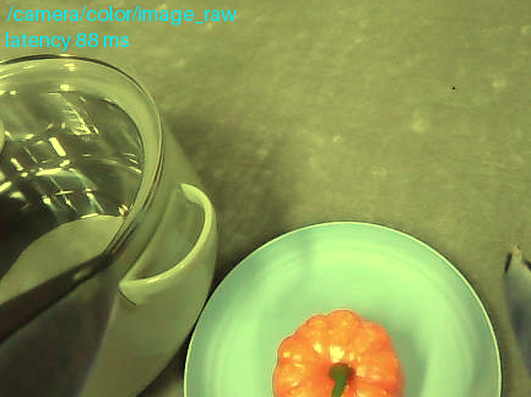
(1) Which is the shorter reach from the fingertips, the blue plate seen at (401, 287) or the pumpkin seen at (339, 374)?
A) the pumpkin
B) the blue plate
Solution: A)
